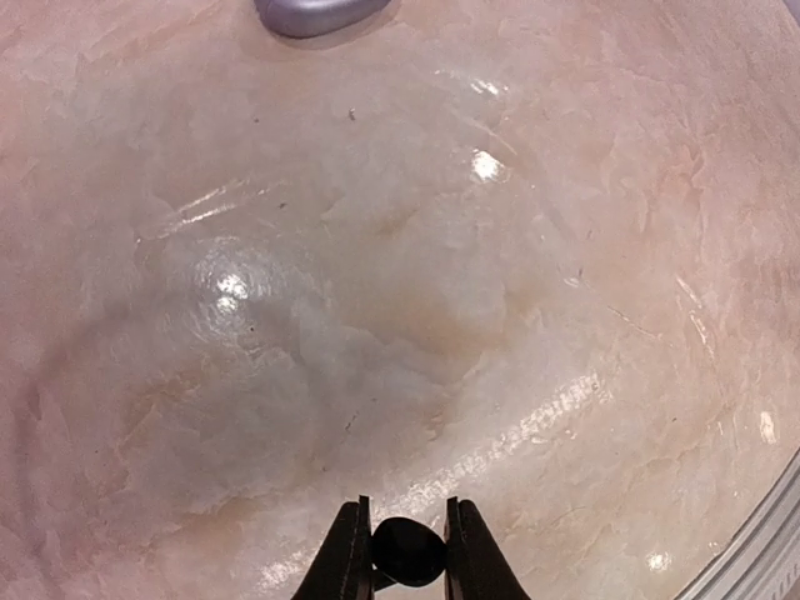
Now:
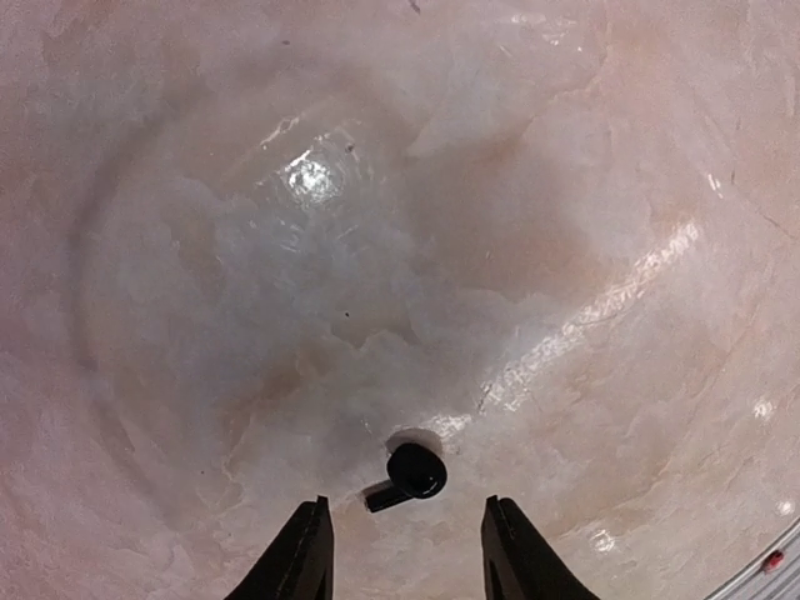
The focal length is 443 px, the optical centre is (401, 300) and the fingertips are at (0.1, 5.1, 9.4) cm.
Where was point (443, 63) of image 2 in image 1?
[361, 158]
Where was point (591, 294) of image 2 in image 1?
[449, 347]
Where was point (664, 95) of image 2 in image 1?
[526, 205]
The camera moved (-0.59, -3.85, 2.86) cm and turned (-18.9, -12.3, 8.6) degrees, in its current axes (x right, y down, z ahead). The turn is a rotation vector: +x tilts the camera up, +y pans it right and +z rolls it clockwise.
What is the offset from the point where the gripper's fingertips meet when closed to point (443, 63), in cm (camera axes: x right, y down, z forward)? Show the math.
Match in image 1: (361, 158)
Lens distortion: too large to triangulate
Depth ≈ 10.8 cm
Right of the camera ≈ 1.1 cm
Down from the camera ≈ -6.5 cm
From the fingertips = (right, down, depth) - fingertips = (1.1, -6.5, 10.8) - (0.1, 5.1, 9.4) = (1.0, -11.6, 1.4) cm
Is that point where the fingertips would close? no
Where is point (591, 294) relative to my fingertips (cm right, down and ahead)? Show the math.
Match in image 1: (449, 347)
Lens distortion: small
With the camera's turn undone = (449, 347) rotated by (18.9, 12.3, -8.6) degrees = (548, 182)
Shift in y = 182 - 294 = -112 px
Pixels from centre = 182 - 300 = -118 px
Depth = (focal length · move down - pixels from centre · move ahead) / shift = (443 · (-3.85) - (-118) · 2.86) / (-112) = (-1705.55 - (-337.48)) / (-112) = -1368.07 / (-112) = 12.2 cm
Right of the camera ≈ 5.6 cm
Down from the camera ≈ -0.2 cm
From the fingertips = (right, down, depth) - fingertips = (5.6, -0.2, 12.2) - (0.1, 5.1, 9.4) = (5.5, -5.3, 2.8) cm
Is that point where the fingertips would close? no
